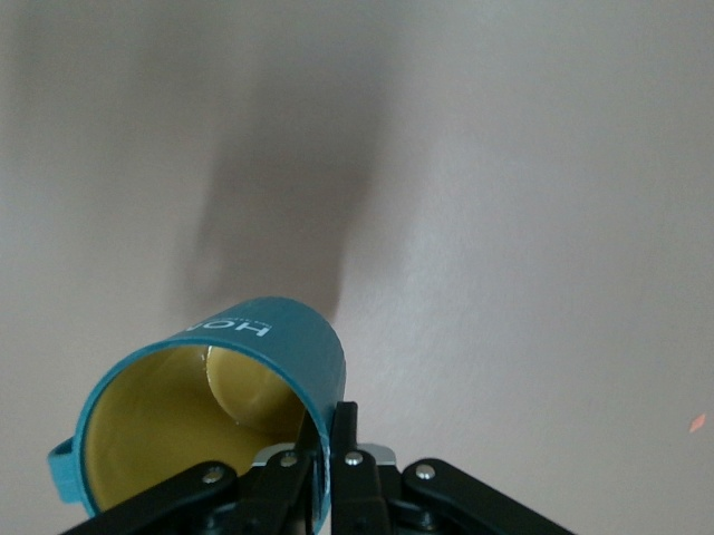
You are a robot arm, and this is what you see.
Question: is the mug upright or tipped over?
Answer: tipped over on its side

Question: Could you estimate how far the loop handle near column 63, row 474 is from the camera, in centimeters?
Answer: 14.5 centimeters

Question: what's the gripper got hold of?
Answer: a blue mug with a yellow inside

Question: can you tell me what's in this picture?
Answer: a black gripper has its jaws at the rim of a blue mug with a yellow inside, against a plain pale grey surface with a small reddish scrap off to the right.

